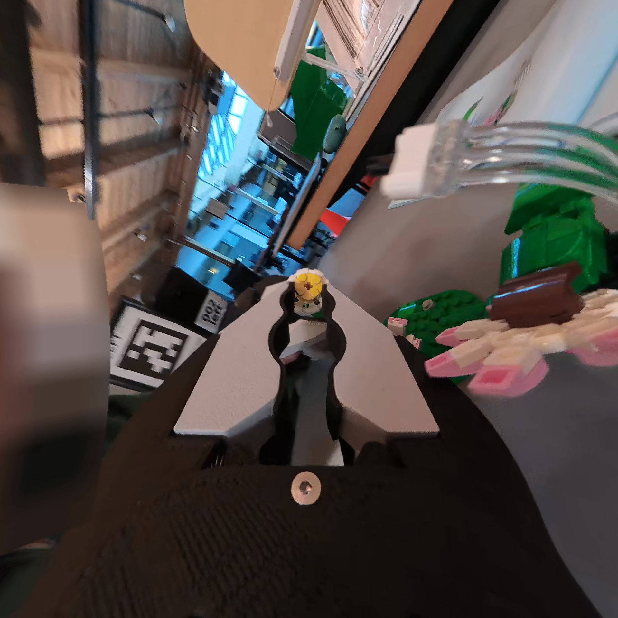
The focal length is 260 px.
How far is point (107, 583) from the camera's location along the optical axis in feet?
0.130

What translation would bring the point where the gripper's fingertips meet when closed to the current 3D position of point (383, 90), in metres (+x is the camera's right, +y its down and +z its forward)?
(0.103, -0.287, 0.203)

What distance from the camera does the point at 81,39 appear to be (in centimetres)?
240.8

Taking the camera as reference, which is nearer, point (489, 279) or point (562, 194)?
point (562, 194)

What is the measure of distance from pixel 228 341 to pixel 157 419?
0.033m

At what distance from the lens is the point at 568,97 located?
0.448 feet

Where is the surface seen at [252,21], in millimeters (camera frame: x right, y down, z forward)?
(-87, -441, 397)

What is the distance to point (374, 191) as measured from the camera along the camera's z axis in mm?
412

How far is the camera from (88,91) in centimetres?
268.0

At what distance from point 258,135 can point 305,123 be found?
3.509ft

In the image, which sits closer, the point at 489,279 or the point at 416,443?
the point at 416,443

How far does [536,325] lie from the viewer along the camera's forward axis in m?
0.070

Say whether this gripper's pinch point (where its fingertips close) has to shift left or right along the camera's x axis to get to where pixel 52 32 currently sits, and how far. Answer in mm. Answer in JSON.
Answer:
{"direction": "left", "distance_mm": 2449}

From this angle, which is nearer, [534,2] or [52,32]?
[534,2]

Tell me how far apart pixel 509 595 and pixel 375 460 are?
2.6cm

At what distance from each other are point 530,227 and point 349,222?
0.402 meters

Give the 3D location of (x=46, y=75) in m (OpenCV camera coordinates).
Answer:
(-2.594, -2.314, 2.566)

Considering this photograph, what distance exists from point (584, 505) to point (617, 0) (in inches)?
9.27

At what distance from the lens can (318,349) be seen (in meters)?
0.214

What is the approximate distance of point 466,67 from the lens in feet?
0.986

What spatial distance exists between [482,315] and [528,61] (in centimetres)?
19.3

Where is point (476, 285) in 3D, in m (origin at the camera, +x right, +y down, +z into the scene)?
(0.098, -0.014, 0.152)

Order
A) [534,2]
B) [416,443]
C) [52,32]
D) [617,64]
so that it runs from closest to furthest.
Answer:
1. [416,443]
2. [617,64]
3. [534,2]
4. [52,32]

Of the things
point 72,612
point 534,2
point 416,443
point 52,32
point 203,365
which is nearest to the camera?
point 72,612

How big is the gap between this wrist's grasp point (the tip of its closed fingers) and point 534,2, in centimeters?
33.4

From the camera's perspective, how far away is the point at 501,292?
0.079 meters

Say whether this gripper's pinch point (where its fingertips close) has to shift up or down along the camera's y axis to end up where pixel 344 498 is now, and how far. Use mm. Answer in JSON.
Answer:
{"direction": "down", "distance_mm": 49}
